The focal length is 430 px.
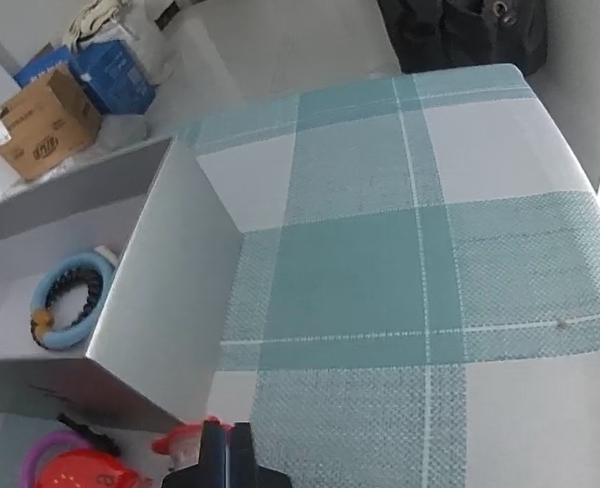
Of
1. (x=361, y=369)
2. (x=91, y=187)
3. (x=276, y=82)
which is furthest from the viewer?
(x=276, y=82)

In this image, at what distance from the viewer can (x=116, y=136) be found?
1.090m

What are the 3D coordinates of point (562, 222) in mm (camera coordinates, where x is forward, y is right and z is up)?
(150, 107, 13)

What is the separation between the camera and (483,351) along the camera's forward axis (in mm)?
129

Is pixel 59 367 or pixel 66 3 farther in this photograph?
pixel 66 3

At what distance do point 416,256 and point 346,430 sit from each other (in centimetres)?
7.2

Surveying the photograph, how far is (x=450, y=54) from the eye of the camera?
15.06 inches

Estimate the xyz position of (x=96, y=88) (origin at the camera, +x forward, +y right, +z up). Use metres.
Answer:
(1.131, -0.582, 0.497)

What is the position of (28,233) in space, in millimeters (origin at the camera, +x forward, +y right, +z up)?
(205, -150, 12)

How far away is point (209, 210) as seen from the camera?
0.169 metres

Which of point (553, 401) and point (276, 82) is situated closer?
point (553, 401)

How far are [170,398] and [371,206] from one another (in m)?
0.115

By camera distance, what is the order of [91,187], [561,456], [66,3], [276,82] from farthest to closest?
[66,3] → [276,82] → [91,187] → [561,456]

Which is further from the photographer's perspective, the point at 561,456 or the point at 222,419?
the point at 222,419

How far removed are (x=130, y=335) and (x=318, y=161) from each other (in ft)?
0.457

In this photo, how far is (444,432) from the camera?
0.116 metres

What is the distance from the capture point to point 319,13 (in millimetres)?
1509

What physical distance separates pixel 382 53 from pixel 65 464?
1.254 meters

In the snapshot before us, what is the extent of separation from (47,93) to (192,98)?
48.8 cm

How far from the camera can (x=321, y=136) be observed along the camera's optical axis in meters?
0.232

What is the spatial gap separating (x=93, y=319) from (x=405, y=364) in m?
0.137

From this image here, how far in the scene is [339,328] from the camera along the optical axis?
0.151 meters

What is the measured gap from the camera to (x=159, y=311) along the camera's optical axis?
127mm
